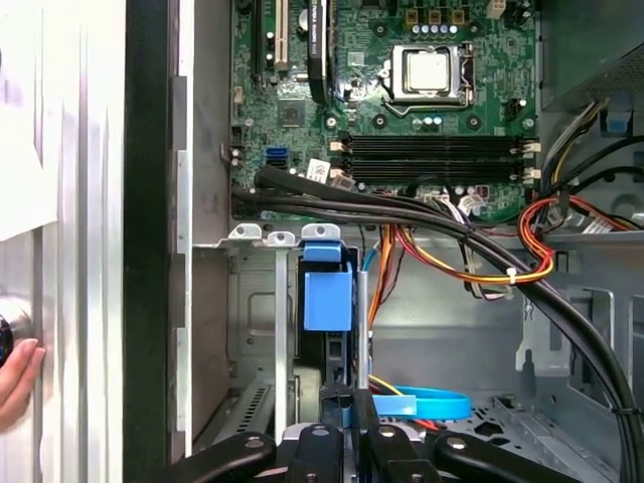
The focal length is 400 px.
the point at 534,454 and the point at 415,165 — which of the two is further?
the point at 415,165

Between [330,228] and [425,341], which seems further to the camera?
[425,341]

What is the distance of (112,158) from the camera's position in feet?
1.12

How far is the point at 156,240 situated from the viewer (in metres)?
0.16

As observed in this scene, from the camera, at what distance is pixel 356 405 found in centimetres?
13.8

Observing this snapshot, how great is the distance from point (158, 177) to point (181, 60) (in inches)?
2.08

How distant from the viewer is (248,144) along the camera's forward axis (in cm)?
32.1

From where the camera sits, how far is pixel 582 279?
26.0cm

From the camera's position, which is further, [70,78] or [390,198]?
[70,78]

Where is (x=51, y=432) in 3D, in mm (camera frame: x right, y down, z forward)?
(-237, 162, 344)

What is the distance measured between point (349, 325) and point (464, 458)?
0.282 feet

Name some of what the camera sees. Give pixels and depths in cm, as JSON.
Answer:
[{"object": "disk", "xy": [328, 303], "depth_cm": 17.8}]

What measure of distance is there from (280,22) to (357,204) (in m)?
0.17

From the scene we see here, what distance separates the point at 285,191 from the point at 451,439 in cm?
19.1

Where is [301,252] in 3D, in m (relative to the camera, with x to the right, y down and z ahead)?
(-0.010, 0.003, 0.184)

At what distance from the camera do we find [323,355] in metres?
0.18

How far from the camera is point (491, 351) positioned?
333 mm

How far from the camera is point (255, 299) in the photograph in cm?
33.4
